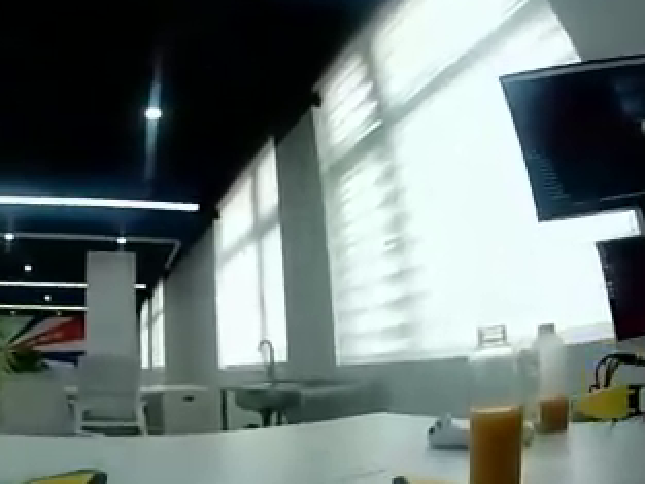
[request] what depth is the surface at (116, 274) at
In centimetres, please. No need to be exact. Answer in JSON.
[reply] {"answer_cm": 468}
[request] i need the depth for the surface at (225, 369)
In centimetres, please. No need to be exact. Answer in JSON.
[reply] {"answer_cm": 426}
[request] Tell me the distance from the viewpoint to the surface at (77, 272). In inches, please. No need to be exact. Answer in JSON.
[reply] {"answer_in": 193}
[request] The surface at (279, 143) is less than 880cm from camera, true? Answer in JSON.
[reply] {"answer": true}
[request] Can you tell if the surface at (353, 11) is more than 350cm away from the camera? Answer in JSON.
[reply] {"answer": false}
